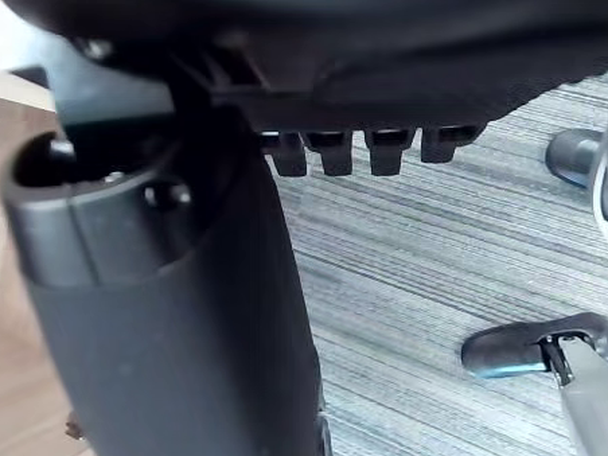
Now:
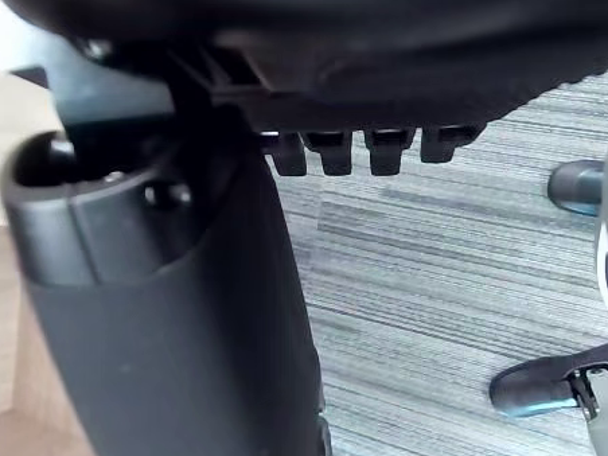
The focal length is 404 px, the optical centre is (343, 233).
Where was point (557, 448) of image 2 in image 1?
[521, 412]
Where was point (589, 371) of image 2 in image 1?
[562, 338]
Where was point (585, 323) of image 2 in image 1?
[564, 292]
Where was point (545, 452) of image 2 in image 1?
[509, 415]
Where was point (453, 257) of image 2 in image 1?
[442, 215]
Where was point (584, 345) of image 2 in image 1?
[560, 313]
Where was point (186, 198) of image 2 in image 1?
on the gripper
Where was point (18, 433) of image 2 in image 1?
out of view
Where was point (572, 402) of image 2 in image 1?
[541, 367]
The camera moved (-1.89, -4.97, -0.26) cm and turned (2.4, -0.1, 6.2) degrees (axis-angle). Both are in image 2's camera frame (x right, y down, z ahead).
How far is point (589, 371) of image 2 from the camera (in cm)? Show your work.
Same point in image 1: (562, 338)
Lens distortion: small
With the camera's turn undone = (562, 338) rotated by (-2.4, 0.1, -6.2) degrees = (576, 332)
Parallax in y = 332 - 371 = -39 px
Pixels from centre = 332 - 233 = 99 px
Depth = (focal length * move down - pixels from centre * move ahead) / parallax = (404 * (-4.97) - 99 * (-0.26)) / (-39) = (-2007.88 - (-25.74)) / (-39) = -1982.14 / (-39) = 50.8 cm
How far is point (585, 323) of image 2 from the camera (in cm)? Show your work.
Same point in image 1: (564, 292)
Lens distortion: small
With the camera's turn undone = (564, 292) rotated by (-2.4, 0.1, -6.2) degrees = (572, 285)
Parallax in y = 285 - 323 = -38 px
Pixels from centre = 285 - 233 = 52 px
Depth = (focal length * move down - pixels from centre * move ahead) / parallax = (404 * (-4.97) - 52 * (-0.26)) / (-38) = (-2007.88 - (-13.52)) / (-38) = -1994.36 / (-38) = 52.5 cm
